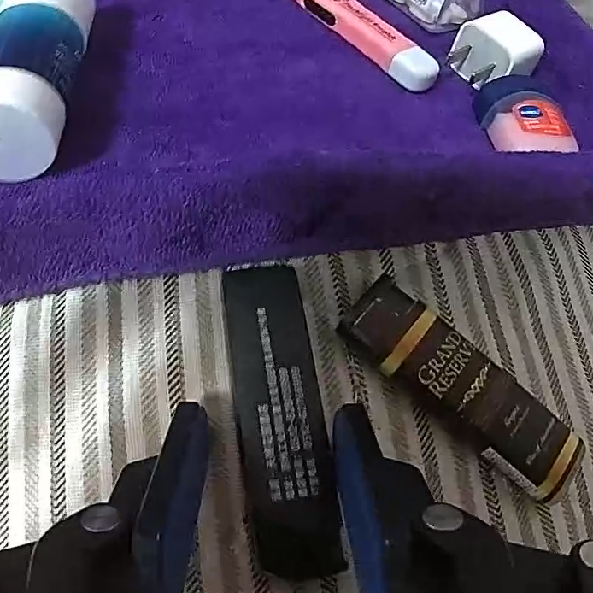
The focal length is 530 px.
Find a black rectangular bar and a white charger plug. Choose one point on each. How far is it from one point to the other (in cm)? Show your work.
Black rectangular bar: pixel (281, 419), depth ≈ 11.8 cm
White charger plug: pixel (498, 47), depth ≈ 17.2 cm
Difference in the image plane ≈ 14.8 cm
Depth difference = 17.2 − 11.8 = 5.4 cm
Straight-line distance = √(difference in the image plane² + depth difference²) = √(14.8² + 5.4²) = 15.8 cm
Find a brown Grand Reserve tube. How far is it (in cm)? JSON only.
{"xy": [464, 385], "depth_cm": 12.7}
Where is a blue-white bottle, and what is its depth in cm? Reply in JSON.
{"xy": [20, 77], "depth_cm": 12.5}
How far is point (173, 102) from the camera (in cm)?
16.9
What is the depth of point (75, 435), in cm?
12.1
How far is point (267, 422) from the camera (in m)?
0.118
